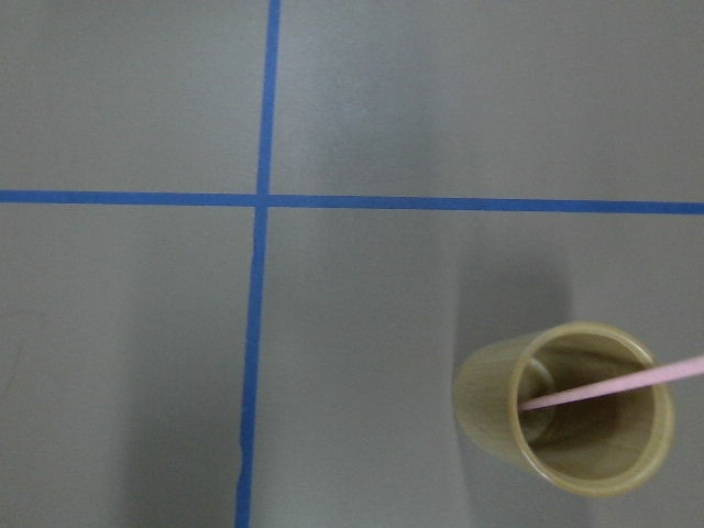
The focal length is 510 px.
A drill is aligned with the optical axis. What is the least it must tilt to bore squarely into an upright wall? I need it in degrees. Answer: 78
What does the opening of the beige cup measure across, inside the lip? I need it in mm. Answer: 74
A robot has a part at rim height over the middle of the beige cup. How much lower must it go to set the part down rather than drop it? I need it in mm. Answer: 122
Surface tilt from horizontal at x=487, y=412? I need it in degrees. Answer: 90
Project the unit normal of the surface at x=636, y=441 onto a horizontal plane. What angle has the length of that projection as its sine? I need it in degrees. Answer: 89
